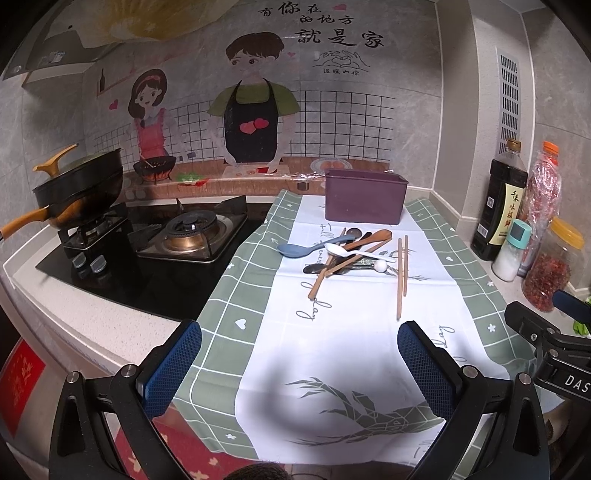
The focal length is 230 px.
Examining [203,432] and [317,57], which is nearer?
[203,432]

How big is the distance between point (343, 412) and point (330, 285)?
0.606ft

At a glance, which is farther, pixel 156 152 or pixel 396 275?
pixel 156 152

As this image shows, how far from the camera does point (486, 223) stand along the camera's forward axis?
1.182ft

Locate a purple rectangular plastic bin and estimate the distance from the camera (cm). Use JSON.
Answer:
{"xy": [365, 200], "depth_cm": 49.0}

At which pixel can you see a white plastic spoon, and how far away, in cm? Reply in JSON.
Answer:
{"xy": [335, 249], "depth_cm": 38.4}

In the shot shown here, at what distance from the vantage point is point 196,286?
330 mm

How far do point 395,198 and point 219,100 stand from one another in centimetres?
54.9

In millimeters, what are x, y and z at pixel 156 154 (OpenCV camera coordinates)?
(-483, -305, 668)

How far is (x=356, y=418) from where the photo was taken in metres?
0.160

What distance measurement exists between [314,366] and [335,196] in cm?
36.5

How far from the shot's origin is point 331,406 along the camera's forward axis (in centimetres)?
17.3

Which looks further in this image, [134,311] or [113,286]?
[113,286]

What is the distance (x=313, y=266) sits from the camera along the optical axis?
36.5 centimetres

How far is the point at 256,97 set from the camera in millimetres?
554

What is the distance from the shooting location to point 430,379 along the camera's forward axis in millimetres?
65

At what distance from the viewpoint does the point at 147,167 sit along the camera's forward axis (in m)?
0.695

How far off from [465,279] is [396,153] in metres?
0.404

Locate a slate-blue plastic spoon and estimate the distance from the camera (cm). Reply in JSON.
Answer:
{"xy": [300, 248], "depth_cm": 41.5}

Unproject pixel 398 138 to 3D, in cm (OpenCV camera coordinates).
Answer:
(28.3, -28.4, 55.5)

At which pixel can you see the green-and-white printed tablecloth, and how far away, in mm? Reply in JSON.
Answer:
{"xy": [347, 336], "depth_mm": 251}
